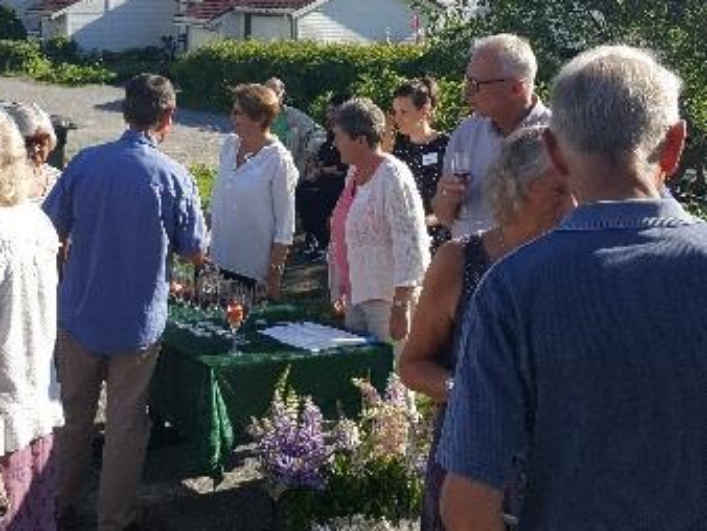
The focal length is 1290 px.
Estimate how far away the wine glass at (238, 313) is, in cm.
584.6
